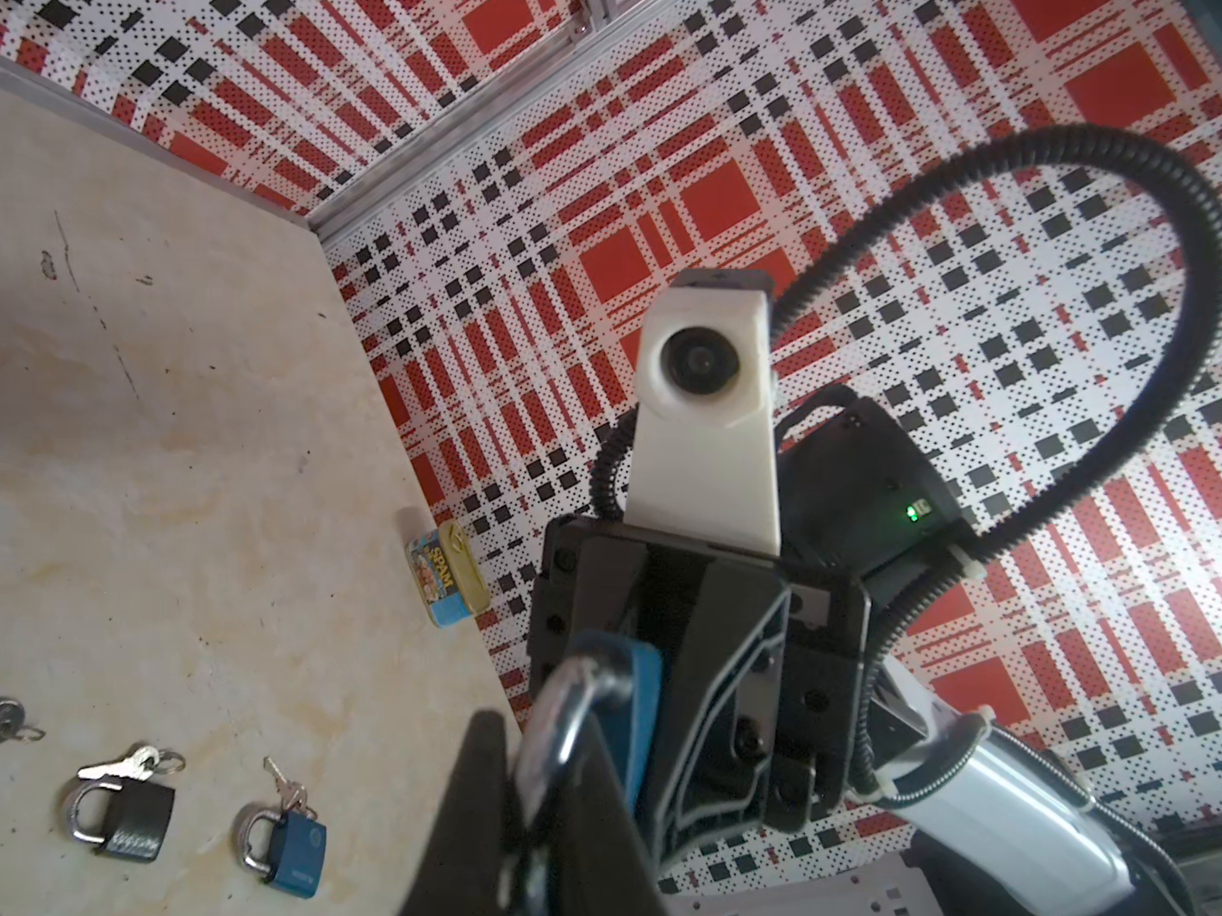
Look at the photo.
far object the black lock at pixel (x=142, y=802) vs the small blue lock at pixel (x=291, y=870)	small blue lock
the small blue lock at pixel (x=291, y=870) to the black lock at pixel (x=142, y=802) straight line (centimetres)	10.6
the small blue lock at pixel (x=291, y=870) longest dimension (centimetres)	5.7
